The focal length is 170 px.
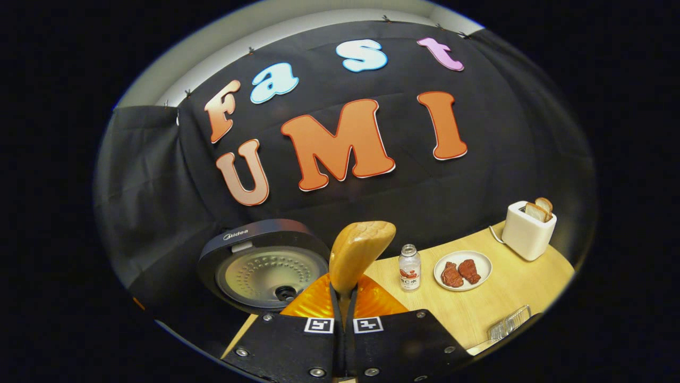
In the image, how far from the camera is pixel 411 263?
0.383 m

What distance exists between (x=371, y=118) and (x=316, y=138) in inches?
8.24

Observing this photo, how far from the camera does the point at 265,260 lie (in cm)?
20.9

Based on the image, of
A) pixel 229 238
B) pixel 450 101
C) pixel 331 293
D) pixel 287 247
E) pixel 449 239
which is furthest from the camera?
pixel 449 239

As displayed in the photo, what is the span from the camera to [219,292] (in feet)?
0.594

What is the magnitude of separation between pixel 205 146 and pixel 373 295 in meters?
1.071

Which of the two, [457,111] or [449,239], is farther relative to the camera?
[449,239]

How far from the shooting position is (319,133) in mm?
563

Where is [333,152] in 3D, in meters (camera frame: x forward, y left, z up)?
(0.579, 0.026, 0.173)

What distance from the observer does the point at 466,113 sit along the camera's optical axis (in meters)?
0.452

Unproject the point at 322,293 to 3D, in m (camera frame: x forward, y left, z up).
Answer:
(0.097, 0.013, -0.076)

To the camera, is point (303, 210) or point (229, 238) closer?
point (229, 238)

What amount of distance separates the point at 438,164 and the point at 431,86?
1.170 feet

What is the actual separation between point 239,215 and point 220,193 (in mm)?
189

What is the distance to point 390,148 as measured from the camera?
0.545 meters

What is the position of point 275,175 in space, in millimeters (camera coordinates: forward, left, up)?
(658, 269, 95)

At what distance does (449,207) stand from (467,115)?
438mm

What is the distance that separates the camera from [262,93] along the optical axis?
1.887 ft

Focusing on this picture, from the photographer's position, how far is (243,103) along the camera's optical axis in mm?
594

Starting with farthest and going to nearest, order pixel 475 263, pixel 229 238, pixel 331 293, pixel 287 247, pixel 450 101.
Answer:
pixel 450 101, pixel 475 263, pixel 287 247, pixel 229 238, pixel 331 293

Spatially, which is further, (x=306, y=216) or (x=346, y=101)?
(x=306, y=216)

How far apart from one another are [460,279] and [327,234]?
54.6cm

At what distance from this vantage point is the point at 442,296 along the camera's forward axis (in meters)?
0.347
